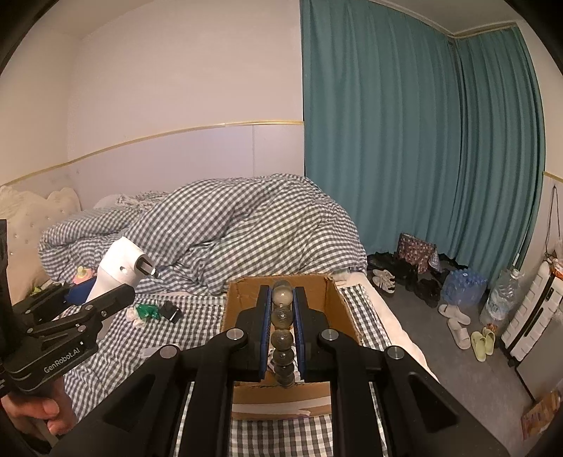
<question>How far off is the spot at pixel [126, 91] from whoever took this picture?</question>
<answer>~102.3 centimetres</answer>
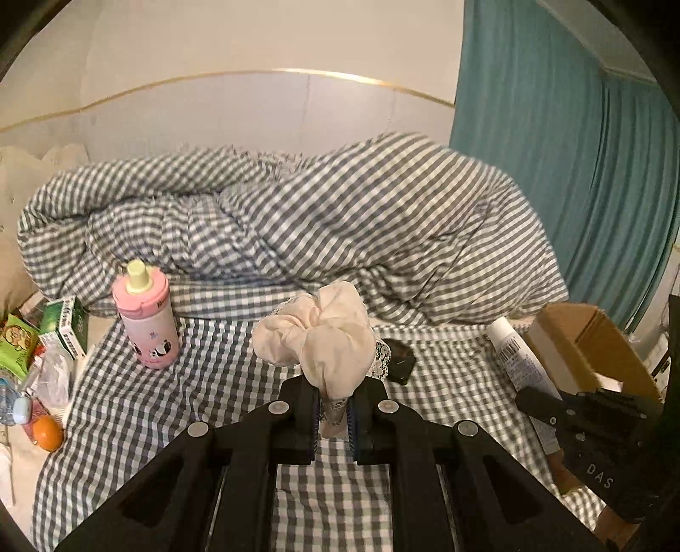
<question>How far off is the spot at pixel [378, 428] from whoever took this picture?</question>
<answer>~7.0 centimetres</answer>
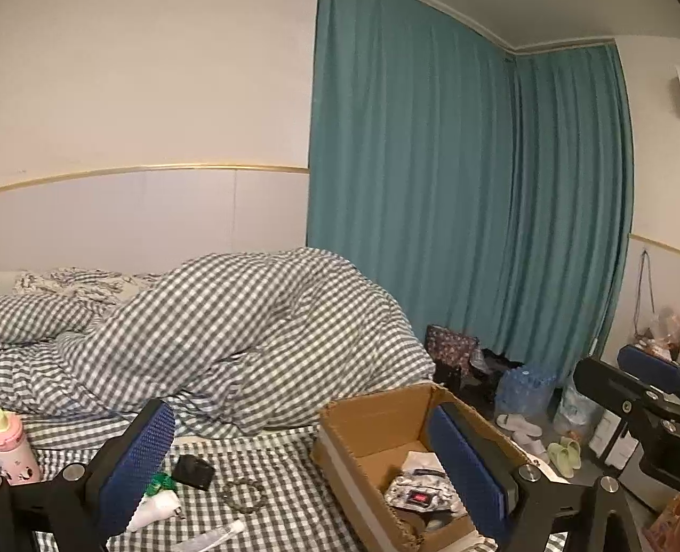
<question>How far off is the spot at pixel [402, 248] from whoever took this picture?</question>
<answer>~184.9 centimetres</answer>
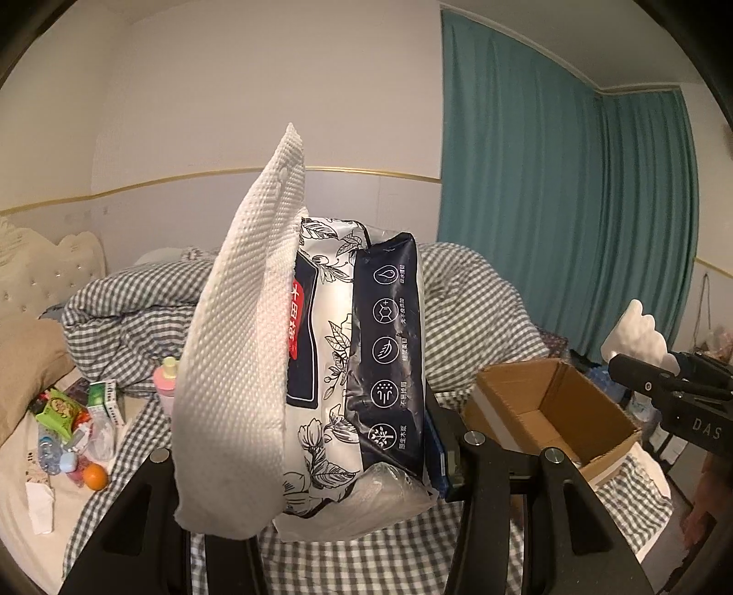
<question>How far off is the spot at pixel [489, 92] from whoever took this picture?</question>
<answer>~115.8 centimetres</answer>
